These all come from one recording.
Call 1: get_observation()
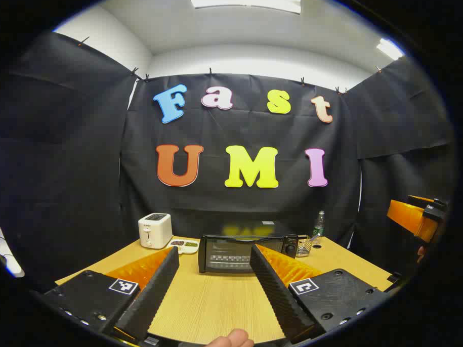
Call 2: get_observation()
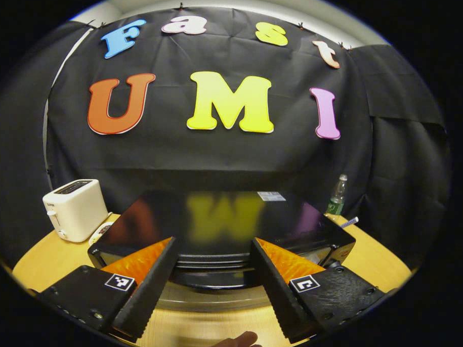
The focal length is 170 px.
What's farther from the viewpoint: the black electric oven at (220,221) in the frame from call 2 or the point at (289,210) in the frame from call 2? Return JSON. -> {"answer": "point at (289,210) in the frame from call 2"}
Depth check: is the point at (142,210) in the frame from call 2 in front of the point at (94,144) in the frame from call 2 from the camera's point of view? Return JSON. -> {"answer": true}
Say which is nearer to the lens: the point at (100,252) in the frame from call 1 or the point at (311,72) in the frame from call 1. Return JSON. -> {"answer": "point at (100,252) in the frame from call 1"}
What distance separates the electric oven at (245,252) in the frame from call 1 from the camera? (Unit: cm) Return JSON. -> {"answer_cm": 45.3}
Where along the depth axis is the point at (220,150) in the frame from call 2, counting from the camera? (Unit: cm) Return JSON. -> {"answer_cm": 55.8}
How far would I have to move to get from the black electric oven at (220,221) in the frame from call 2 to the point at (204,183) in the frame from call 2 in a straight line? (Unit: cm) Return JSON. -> {"answer_cm": 37.6}
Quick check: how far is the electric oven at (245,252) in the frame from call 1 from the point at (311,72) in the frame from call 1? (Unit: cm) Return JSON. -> {"answer_cm": 170.3}
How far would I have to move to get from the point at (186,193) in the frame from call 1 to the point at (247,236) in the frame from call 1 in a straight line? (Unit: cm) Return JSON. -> {"answer_cm": 54.3}
